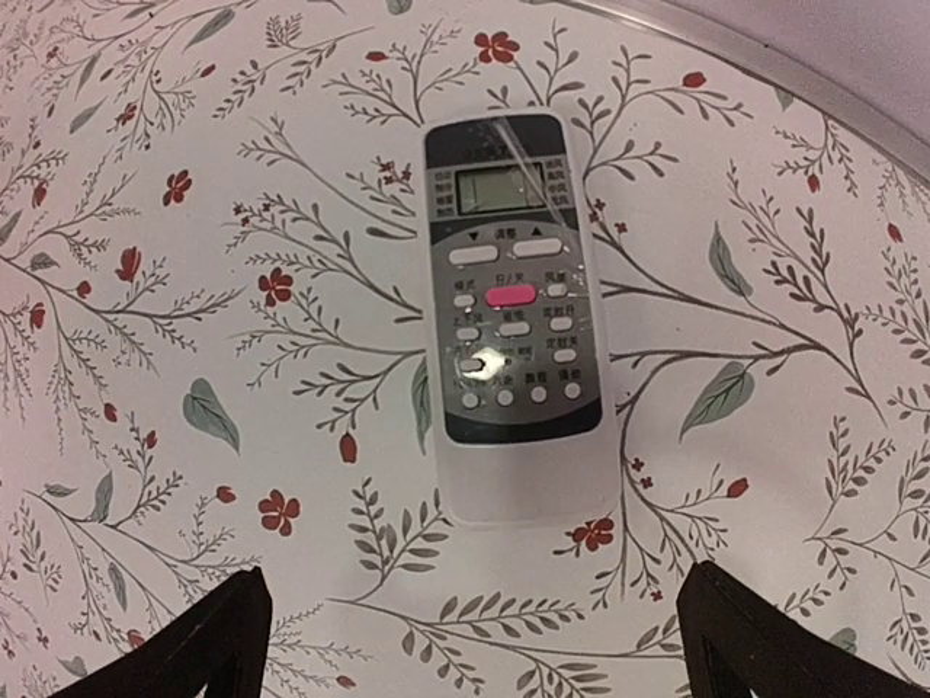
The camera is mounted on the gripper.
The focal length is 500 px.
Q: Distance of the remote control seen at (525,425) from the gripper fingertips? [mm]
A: About 57 mm
